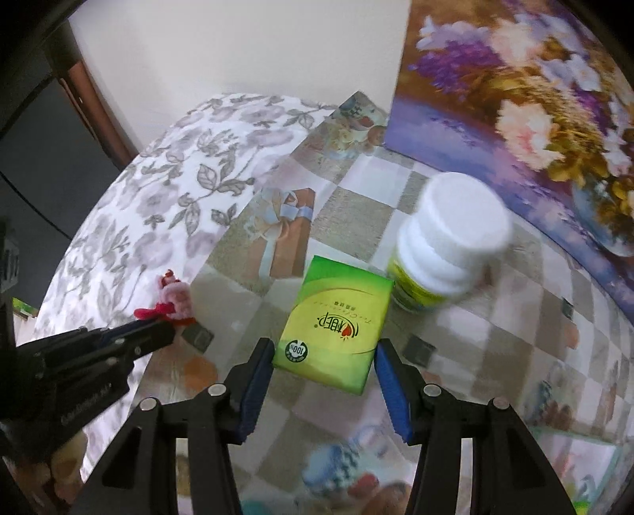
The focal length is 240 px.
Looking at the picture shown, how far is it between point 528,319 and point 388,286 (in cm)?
18.0

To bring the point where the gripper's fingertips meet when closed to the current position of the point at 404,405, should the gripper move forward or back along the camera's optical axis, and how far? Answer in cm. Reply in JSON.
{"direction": "back", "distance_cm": 5.9}

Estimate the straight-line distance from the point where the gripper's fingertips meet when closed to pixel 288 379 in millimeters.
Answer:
62

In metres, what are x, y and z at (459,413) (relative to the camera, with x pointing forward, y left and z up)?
(0.060, -0.044, -0.043)

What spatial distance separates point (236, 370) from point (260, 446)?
110mm

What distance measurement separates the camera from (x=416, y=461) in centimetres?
13.9

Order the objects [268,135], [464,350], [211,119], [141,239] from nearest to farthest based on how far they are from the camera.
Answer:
[464,350], [141,239], [268,135], [211,119]

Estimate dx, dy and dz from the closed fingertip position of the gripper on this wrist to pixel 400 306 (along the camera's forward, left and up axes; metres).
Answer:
(0.055, -0.061, 0.015)

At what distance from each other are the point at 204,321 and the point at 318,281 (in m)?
0.115

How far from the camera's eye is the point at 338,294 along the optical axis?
0.117 meters

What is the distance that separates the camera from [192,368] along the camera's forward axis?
168 mm

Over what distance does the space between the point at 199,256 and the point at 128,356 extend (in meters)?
0.128

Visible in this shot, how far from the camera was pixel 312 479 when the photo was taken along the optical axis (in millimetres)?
139

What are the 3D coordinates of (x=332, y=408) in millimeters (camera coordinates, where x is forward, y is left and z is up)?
(161, -8, -95)

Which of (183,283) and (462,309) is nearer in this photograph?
(183,283)

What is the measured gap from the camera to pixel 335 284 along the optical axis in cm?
11.9

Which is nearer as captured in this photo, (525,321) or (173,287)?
(173,287)

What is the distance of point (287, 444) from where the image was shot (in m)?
0.151

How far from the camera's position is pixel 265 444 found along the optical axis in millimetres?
151

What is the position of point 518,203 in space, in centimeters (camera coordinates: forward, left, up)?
(20.6, -23.2, 9.0)

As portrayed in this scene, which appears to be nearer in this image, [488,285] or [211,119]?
[488,285]

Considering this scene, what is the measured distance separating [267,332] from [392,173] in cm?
20.6

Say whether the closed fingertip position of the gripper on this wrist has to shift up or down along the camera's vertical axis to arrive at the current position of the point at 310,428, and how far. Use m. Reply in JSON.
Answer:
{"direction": "down", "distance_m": 0.074}

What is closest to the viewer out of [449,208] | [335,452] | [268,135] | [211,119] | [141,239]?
[449,208]

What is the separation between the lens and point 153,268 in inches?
8.36

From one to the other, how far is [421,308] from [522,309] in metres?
0.126

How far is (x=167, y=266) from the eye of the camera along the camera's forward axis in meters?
0.212
